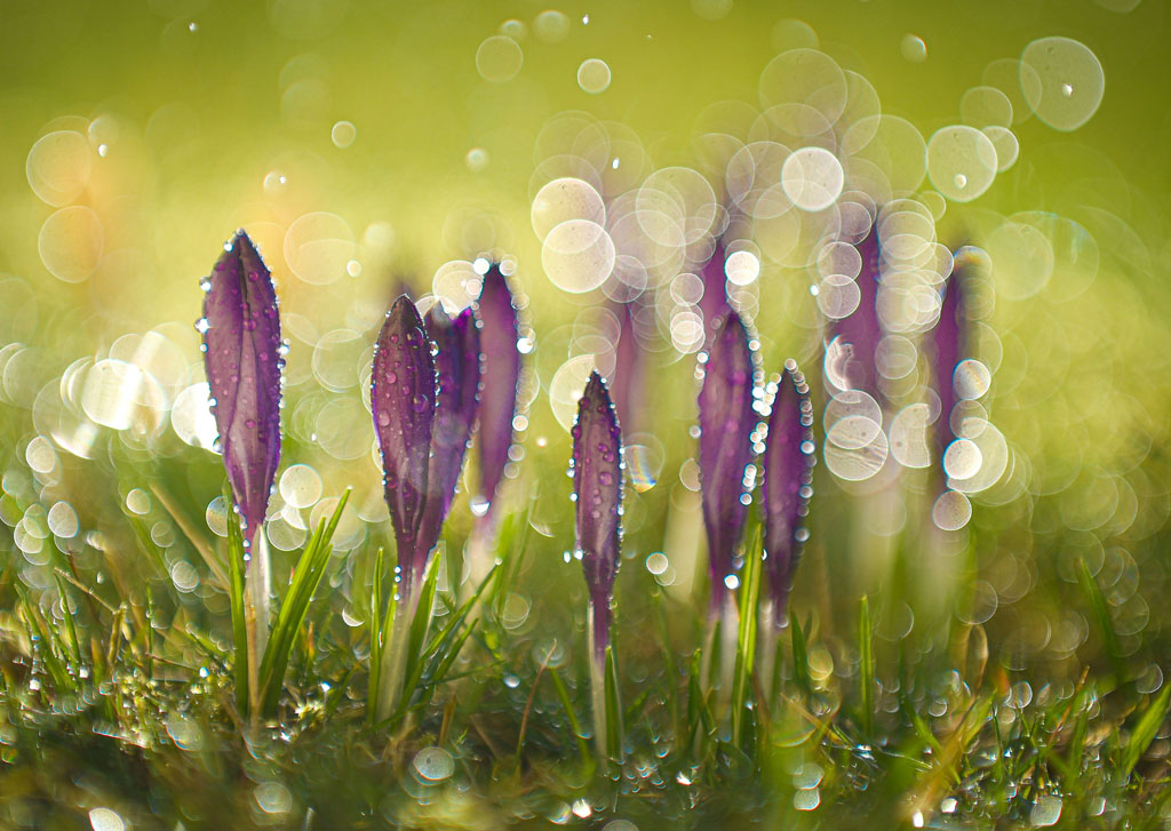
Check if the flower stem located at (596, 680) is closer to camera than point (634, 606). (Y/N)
Y.
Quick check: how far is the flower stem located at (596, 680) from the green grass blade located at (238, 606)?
Somewhere around 4.3cm.
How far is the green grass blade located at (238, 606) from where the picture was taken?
I'd estimate 17.8cm.
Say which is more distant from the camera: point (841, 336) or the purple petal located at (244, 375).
Probably point (841, 336).
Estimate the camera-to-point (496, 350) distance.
20.5cm from the camera.
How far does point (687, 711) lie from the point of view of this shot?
18.3cm from the camera.
